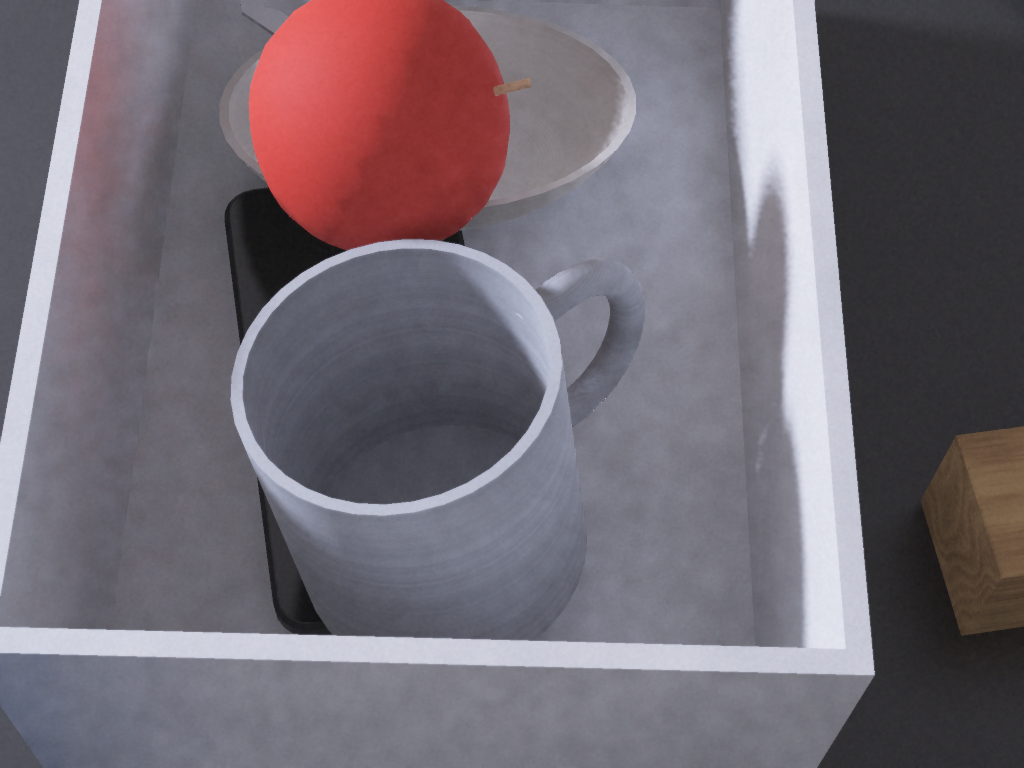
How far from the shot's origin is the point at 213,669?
0.39 metres

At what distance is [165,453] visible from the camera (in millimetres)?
536

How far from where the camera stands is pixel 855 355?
0.56 meters

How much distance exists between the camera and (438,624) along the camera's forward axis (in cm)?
45.9

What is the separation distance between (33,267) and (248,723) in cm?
12.4

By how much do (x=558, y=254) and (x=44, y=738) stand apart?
23.4cm

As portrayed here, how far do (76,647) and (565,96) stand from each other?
11.09 inches

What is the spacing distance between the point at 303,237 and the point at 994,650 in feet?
0.82

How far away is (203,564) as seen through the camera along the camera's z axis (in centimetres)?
51.9

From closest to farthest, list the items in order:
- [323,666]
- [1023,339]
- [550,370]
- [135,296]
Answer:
[323,666]
[550,370]
[135,296]
[1023,339]

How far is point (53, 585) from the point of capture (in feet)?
1.43

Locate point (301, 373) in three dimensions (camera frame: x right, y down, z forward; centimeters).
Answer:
(-5.7, -0.3, 47.5)

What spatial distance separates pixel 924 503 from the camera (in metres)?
0.54

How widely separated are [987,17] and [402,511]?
0.34m

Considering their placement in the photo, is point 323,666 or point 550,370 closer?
point 323,666

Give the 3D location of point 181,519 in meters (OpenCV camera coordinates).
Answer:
(-0.100, 0.041, 0.526)

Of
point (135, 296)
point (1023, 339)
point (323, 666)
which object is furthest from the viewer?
point (1023, 339)

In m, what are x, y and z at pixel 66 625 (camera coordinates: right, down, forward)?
(-0.115, 0.063, 0.452)

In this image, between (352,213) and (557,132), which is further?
(557,132)

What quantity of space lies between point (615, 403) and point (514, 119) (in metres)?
0.11

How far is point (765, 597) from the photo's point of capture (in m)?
0.50

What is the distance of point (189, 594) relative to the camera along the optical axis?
51.4 cm

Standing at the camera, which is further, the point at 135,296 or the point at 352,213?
the point at 135,296
